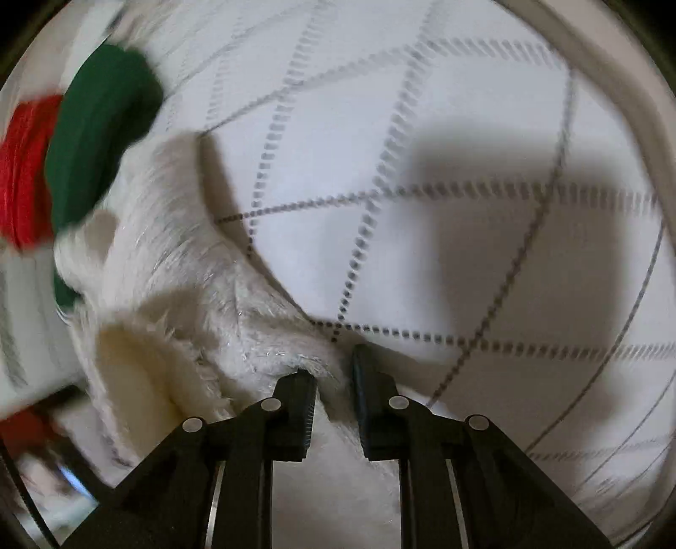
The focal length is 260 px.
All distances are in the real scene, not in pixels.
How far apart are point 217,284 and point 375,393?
8.1 centimetres

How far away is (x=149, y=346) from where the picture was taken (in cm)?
11.1

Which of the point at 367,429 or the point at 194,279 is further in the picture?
the point at 194,279

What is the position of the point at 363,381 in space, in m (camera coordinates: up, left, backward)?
(-0.031, -0.009, -0.081)

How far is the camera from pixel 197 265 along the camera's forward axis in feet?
0.360

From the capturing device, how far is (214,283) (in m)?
0.110

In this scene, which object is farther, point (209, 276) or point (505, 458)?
point (209, 276)

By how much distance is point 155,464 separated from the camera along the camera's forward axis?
0.043m

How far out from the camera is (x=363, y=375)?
8.3 centimetres

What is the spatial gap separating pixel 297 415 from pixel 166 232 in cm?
10.4

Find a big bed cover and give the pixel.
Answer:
[464, 126]

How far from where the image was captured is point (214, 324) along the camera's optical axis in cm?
10.9

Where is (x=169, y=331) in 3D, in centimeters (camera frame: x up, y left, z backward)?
(-2.4, 8.5, -11.2)

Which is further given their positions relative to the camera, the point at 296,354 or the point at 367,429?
the point at 296,354

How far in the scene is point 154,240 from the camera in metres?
0.108

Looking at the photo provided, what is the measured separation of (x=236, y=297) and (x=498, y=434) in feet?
0.359

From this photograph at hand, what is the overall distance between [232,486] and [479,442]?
0.061m

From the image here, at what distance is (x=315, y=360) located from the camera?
0.303 ft
